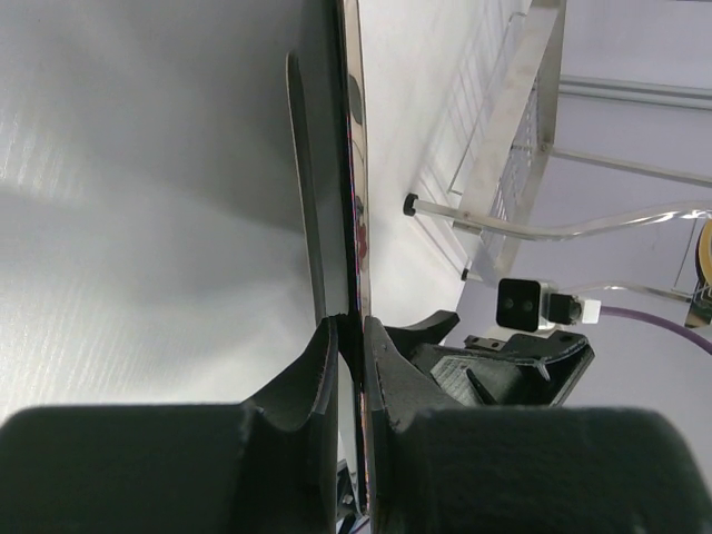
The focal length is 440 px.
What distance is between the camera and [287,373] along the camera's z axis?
3.66 inches

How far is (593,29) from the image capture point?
2.421 feet

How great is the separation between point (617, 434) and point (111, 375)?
8.30 inches

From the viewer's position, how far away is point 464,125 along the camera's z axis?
0.54 meters

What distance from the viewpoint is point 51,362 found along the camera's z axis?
0.552 ft

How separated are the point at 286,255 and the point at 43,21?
0.569 ft

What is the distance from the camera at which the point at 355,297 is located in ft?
0.42

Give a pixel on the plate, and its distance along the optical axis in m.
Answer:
(350, 167), 0.115 m

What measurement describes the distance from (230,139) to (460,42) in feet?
1.09

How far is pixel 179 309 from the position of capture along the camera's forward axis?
8.60 inches

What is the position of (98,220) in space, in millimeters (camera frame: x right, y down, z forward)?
(-101, -21, 167)

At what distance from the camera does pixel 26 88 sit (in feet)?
0.44

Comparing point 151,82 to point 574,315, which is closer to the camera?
point 151,82

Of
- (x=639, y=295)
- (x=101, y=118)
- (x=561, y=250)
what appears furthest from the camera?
(x=561, y=250)

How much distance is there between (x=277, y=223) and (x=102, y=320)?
0.12 m

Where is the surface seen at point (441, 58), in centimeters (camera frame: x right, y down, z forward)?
(7.8, -20.5, 41.2)

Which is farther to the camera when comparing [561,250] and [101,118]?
[561,250]

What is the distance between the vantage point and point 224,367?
0.26 meters
